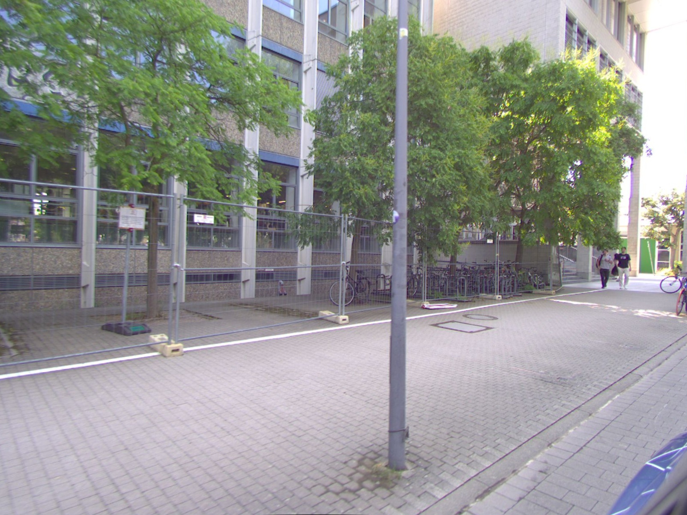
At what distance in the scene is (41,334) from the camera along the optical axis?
20.1 feet

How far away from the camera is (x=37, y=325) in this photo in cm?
711

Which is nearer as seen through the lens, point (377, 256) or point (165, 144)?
point (165, 144)

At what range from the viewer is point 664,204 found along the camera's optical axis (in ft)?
130

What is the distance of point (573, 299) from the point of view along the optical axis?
13579 millimetres

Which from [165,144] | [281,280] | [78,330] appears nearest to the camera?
[165,144]

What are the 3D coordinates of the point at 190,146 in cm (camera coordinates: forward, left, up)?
(586, 215, 151)

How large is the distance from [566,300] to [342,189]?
8.48m

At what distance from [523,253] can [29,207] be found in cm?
1842

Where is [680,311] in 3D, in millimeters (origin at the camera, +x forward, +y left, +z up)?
(11510, -8610, -1334)

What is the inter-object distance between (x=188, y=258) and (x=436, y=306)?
27.9ft

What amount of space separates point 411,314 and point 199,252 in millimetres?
8384

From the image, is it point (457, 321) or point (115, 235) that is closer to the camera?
point (457, 321)

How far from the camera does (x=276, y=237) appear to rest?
17092 millimetres

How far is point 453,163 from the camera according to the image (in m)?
9.58

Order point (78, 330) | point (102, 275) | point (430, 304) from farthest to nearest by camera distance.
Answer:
1. point (102, 275)
2. point (430, 304)
3. point (78, 330)

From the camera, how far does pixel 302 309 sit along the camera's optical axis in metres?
9.79

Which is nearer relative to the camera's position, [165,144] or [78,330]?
[165,144]

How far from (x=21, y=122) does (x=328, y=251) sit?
1435cm

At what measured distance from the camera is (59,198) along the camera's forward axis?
11.6 meters

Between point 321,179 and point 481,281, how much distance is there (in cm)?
640

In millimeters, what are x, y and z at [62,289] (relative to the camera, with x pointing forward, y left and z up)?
(11685, 8022, -868)

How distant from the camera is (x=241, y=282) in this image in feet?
51.9
